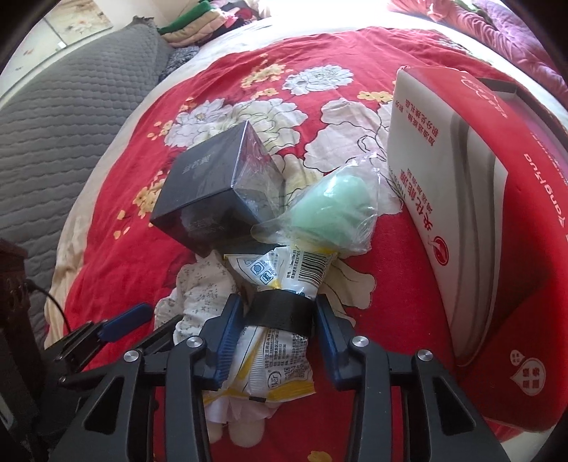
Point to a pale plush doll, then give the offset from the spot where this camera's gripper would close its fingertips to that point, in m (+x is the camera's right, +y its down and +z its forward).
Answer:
(234, 423), offset (-0.029, 0.073, -0.031)

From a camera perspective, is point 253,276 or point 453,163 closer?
point 453,163

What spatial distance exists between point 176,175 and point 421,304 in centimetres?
18.3

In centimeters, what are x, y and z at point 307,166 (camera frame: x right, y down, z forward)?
(2.3, -6.5, 17.6)

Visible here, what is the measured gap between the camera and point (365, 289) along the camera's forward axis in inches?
4.74

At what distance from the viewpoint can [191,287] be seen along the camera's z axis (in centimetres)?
13.5

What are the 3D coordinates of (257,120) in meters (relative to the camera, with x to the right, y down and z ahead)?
(-0.027, -0.149, 0.236)

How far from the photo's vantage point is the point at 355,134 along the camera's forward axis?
167 millimetres

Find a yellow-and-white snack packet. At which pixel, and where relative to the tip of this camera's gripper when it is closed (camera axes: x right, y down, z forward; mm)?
(280, 366), offset (-1, 22, -36)

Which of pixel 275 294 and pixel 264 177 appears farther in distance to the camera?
pixel 264 177

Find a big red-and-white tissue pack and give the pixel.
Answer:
[479, 213]

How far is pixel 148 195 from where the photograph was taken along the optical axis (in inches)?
9.60

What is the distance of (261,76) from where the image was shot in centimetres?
30.5

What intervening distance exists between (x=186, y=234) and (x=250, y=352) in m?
0.09

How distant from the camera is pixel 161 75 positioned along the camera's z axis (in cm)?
82.4

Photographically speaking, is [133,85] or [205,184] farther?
[133,85]

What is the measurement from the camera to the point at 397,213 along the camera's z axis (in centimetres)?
12.8

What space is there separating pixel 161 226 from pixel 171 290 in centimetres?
6.4

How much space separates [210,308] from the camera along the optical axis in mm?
119

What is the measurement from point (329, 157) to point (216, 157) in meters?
0.09

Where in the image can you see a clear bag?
(330, 213)

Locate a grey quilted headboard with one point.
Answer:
(53, 124)
